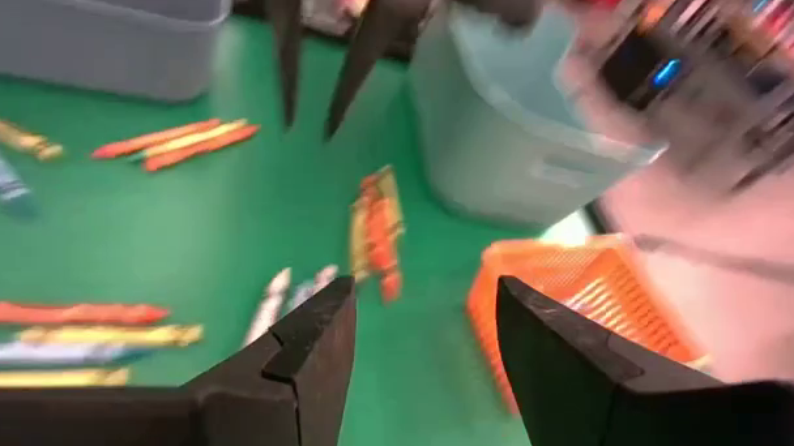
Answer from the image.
If the yellow crayon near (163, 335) were slid right in the camera's view with the gripper held still, would the two get closer?
a: no b: yes
Answer:
b
Is the yellow crayon closer to the image's left edge than to its right edge?
a: yes b: no
Answer:
a
